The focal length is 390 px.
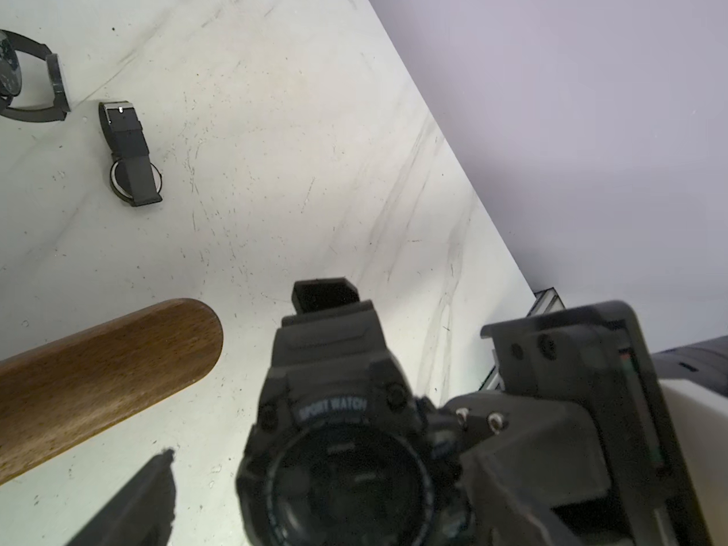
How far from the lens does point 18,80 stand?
10.18 inches

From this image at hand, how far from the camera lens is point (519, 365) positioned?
0.151 meters

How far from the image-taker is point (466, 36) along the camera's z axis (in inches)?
26.08

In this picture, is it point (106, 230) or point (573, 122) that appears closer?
point (106, 230)

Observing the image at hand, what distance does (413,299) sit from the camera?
50.0 cm

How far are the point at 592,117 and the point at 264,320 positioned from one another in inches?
22.60

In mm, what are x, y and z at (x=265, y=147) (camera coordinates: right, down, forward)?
(-112, -131, 419)

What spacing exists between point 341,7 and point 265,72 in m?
0.245

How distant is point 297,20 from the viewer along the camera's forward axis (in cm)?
52.7

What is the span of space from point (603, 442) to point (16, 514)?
0.987 ft

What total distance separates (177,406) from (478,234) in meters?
0.512

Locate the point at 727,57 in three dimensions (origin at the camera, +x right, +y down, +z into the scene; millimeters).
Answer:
(452, -254, 520)

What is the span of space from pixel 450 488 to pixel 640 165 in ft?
2.213

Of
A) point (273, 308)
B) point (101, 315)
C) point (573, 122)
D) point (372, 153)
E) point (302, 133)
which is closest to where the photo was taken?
point (101, 315)

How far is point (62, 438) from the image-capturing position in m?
0.180

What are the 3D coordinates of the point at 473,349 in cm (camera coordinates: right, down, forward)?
(14.5, 9.6, 54.6)

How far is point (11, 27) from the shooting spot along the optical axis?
0.937ft

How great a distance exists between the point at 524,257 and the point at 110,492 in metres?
0.709

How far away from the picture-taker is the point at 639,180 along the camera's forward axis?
2.028 feet

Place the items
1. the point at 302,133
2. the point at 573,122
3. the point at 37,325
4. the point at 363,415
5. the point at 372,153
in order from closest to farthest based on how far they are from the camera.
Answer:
the point at 363,415
the point at 37,325
the point at 302,133
the point at 372,153
the point at 573,122

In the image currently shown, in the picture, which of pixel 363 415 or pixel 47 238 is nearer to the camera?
pixel 363 415

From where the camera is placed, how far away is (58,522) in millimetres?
226

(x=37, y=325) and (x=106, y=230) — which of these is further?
(x=106, y=230)
